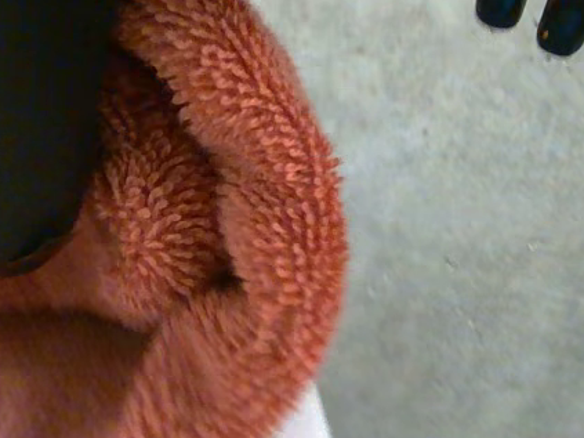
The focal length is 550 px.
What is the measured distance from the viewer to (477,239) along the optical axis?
634 millimetres

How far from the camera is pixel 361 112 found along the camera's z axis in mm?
540

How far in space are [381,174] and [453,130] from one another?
0.296 ft

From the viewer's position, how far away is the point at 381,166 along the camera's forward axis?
570 mm

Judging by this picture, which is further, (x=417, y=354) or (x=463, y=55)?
(x=417, y=354)

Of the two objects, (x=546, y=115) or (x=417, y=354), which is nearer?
(x=546, y=115)

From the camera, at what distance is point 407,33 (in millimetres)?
511

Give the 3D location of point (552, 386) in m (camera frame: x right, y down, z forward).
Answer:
(0.376, 0.241, 0.775)

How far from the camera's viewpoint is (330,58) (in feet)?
1.675

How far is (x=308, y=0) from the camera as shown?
48.3 cm

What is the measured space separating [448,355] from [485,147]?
0.287 m

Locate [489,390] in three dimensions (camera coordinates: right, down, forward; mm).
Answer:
(274, 237, 755)

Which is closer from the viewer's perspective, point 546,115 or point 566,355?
point 546,115

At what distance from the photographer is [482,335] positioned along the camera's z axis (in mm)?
704

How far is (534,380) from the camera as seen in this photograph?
76.3cm

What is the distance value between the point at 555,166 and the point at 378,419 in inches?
15.80

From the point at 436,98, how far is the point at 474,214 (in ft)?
0.499

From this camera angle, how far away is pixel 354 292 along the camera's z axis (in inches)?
25.19

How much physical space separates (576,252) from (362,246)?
28.8 cm

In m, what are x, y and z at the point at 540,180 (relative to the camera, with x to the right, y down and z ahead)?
(0.289, -0.045, 0.612)

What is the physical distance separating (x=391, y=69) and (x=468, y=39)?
0.281 ft
